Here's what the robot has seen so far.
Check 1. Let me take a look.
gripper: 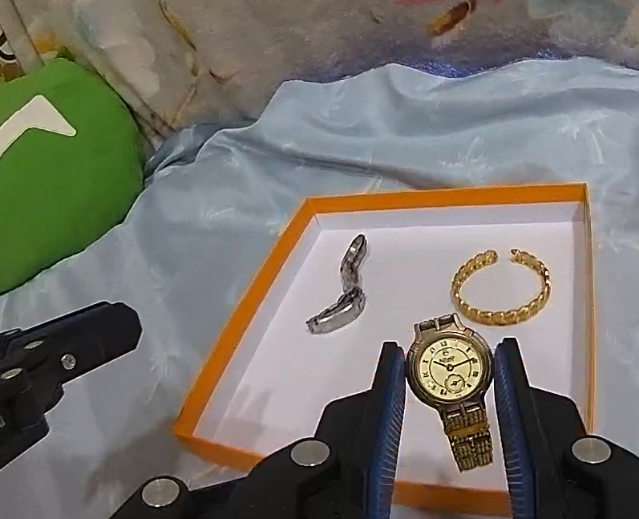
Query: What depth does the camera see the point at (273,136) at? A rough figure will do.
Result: 46 cm
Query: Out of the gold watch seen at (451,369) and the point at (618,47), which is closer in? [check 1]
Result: the gold watch seen at (451,369)
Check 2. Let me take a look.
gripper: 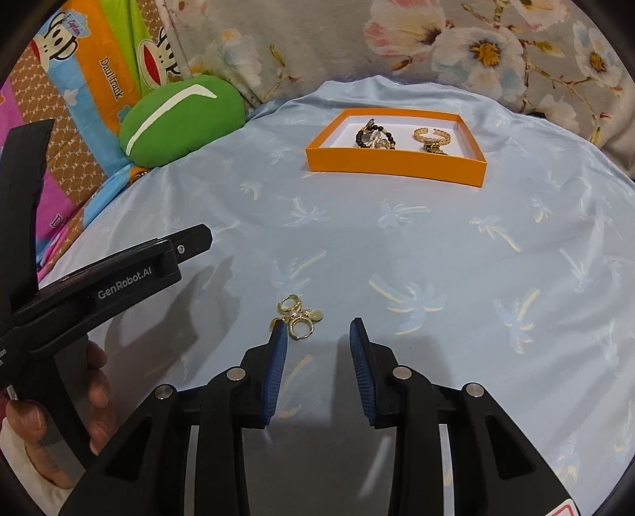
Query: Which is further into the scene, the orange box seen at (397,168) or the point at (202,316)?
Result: the orange box seen at (397,168)
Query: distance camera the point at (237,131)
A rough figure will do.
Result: 47 cm
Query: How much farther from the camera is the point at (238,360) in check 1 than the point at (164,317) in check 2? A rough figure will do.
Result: 14 cm
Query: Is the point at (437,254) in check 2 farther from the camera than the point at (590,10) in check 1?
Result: no
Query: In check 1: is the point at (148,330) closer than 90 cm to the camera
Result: yes
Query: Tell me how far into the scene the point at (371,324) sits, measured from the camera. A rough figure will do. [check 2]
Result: 14 cm
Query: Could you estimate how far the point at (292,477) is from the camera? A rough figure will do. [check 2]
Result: 9 cm
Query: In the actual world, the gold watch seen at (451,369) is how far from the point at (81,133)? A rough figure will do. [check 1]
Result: 58 cm
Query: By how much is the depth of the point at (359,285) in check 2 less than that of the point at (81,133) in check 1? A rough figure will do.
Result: 40 cm
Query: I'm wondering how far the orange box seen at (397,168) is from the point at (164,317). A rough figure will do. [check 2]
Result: 27 cm
